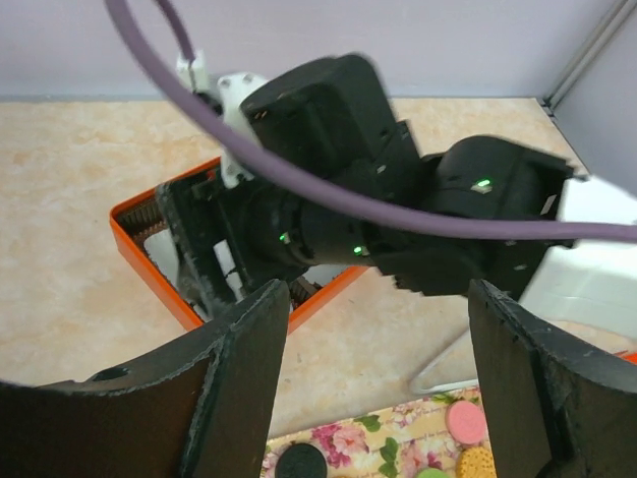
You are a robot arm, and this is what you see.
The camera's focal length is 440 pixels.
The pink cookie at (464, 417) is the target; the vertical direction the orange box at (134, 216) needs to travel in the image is down.
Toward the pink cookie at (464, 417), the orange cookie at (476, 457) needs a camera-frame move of 0.008 m to the left, 0.031 m up and 0.023 m forward.
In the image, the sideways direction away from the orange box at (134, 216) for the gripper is right.
